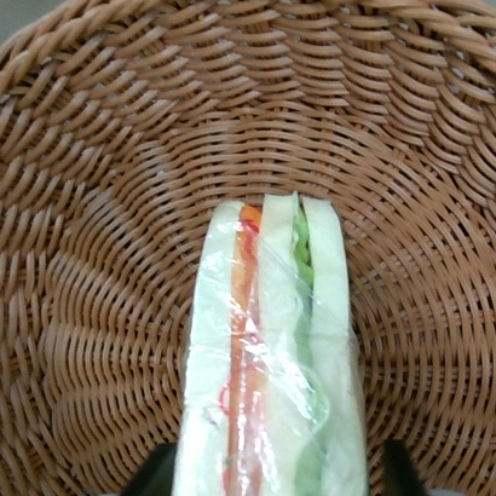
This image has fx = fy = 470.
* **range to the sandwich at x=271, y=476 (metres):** 0.113
